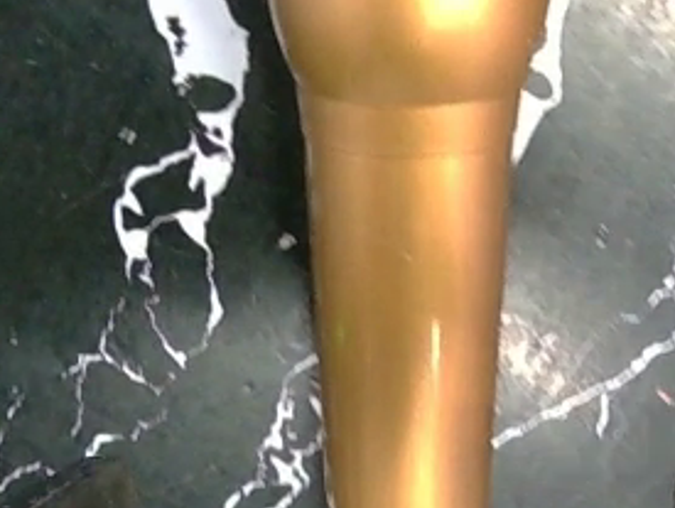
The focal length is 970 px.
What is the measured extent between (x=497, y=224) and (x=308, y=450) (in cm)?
7.5

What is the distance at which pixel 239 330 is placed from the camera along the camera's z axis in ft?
0.653

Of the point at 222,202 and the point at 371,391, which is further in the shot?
the point at 222,202

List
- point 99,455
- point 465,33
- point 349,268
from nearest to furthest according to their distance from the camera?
1. point 465,33
2. point 349,268
3. point 99,455

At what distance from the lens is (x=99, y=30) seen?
0.179 m

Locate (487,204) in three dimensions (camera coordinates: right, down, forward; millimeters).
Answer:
(25, -8, 158)

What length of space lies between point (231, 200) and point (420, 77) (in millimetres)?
60

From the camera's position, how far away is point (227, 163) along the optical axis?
7.40 inches

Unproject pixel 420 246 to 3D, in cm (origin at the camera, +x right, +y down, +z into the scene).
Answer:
(1.4, -0.1, 15.6)

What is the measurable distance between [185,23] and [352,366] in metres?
0.068

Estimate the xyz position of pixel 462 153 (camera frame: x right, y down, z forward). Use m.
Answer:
(0.020, -0.015, 0.151)

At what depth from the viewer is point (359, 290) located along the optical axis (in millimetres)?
161

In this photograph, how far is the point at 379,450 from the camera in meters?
0.173

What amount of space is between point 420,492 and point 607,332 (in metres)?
0.057

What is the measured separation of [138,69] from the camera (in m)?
0.182

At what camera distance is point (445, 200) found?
0.153m

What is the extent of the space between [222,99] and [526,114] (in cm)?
5.8

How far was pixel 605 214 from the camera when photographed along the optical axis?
19.4cm

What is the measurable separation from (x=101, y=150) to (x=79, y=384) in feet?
0.162

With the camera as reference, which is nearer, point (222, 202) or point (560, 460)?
point (222, 202)

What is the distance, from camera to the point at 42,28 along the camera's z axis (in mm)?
179

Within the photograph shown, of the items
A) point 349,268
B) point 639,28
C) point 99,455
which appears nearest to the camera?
point 349,268
